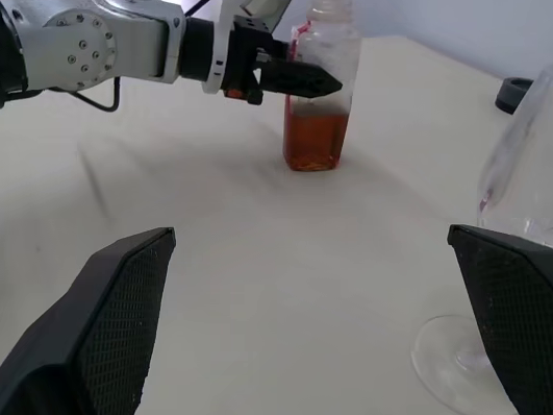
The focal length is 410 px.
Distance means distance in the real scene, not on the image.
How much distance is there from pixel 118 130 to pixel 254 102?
0.549 ft

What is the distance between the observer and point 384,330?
0.254 meters

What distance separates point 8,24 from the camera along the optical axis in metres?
0.257

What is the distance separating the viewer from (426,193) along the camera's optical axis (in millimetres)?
382

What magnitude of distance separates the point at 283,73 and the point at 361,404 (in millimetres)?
244

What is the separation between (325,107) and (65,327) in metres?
0.328

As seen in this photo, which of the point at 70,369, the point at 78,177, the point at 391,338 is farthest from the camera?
the point at 78,177

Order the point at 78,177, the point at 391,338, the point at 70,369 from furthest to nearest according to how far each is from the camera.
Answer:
the point at 78,177
the point at 391,338
the point at 70,369

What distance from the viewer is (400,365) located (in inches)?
9.28

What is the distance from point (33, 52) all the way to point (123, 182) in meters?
0.129

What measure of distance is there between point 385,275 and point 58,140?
0.350 m

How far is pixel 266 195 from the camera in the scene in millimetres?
363

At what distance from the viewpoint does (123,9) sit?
0.303 m

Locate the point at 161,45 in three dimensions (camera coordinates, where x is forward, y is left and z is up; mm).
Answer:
(323, 92, 129)

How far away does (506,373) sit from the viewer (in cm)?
8.0

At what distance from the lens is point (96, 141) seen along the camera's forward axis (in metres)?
0.421

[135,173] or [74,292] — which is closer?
[74,292]

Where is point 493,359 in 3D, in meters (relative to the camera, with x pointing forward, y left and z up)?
(0.085, -0.045, -0.031)

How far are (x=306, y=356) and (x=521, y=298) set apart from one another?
0.581 feet

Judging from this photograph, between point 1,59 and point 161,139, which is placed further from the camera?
point 161,139

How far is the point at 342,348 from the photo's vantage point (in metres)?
0.242

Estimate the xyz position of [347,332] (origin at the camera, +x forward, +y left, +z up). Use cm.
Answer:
(25.2, -4.3, -7.6)

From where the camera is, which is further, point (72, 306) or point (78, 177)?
point (78, 177)
